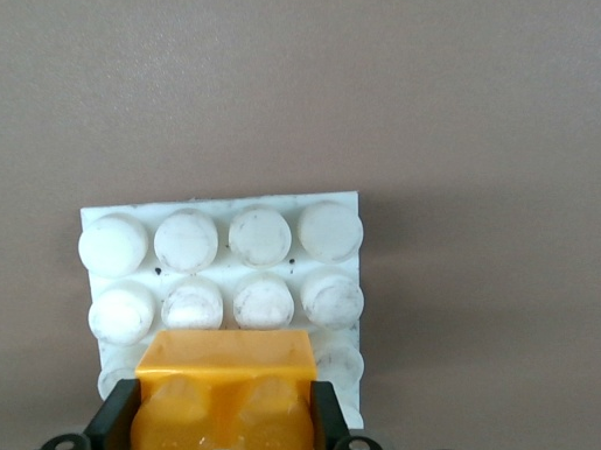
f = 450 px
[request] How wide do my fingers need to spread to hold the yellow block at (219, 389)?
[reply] My estimate is 5.2 centimeters.
